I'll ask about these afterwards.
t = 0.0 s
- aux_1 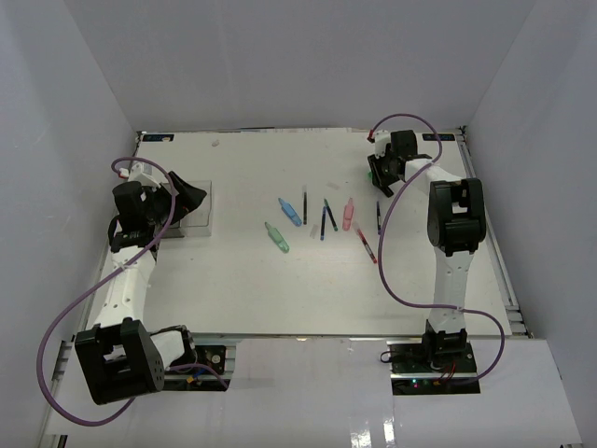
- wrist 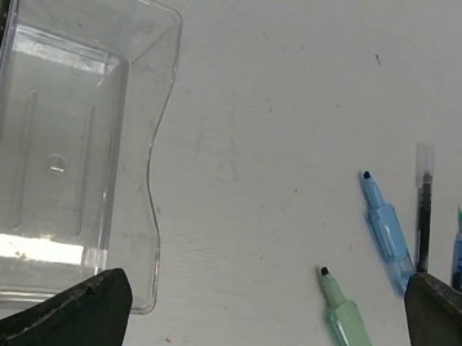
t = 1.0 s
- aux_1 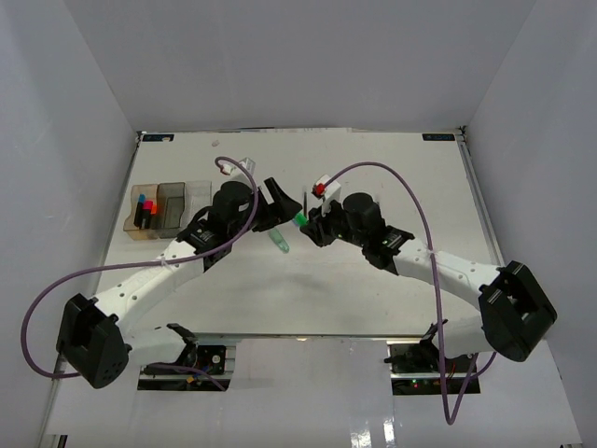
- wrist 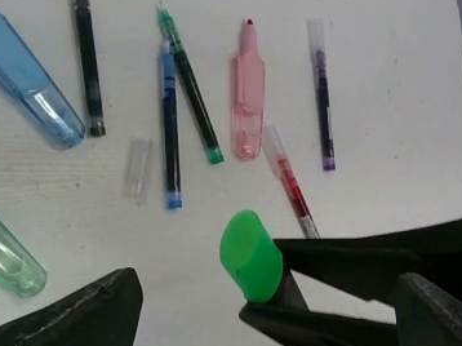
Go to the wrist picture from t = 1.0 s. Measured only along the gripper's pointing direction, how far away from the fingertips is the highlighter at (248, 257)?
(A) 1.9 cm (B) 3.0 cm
(B) 3.0 cm
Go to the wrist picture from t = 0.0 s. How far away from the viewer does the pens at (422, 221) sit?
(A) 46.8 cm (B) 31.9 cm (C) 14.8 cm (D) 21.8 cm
(A) 46.8 cm
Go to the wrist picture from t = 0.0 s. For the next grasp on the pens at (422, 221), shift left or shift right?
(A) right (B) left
(A) right
